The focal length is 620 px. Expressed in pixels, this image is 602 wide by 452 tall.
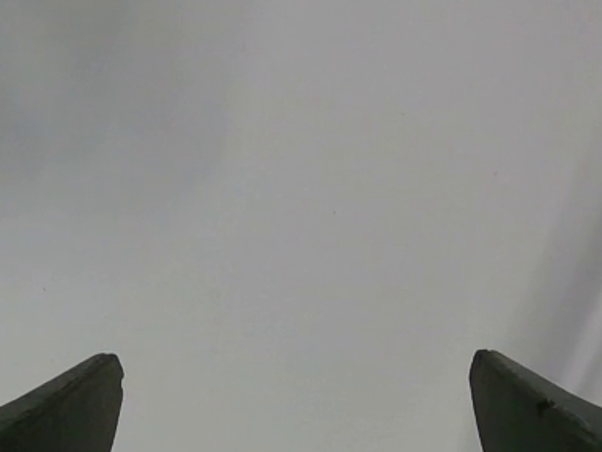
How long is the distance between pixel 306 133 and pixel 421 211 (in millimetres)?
93

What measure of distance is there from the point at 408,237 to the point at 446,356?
10.9 centimetres

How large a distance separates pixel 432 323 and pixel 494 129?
0.382ft

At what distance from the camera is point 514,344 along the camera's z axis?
1.451 feet

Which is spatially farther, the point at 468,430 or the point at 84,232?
the point at 468,430

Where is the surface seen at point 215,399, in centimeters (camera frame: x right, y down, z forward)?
(-4.0, 8.0, 27.7)

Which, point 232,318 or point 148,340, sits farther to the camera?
point 232,318

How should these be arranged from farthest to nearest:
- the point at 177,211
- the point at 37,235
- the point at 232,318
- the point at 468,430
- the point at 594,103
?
the point at 468,430, the point at 594,103, the point at 232,318, the point at 177,211, the point at 37,235

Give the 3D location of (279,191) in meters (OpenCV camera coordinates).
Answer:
(-0.009, -0.014, 0.259)

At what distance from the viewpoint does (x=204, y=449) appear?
0.284m

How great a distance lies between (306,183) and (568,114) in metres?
0.196

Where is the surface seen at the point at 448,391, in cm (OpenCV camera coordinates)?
(10.0, 11.2, 40.7)

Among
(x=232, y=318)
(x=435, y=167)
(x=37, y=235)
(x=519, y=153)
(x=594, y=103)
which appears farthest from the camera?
(x=594, y=103)

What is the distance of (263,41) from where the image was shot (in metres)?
0.231

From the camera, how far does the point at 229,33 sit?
0.728 feet

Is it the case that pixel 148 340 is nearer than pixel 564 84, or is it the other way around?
pixel 148 340

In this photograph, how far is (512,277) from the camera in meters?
0.406

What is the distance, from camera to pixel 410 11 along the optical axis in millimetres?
270

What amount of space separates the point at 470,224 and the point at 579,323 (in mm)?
214

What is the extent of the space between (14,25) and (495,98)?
23.3 centimetres

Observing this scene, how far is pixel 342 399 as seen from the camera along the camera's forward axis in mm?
338

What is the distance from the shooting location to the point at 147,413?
255 mm

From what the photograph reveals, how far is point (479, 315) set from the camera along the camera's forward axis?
0.396 meters
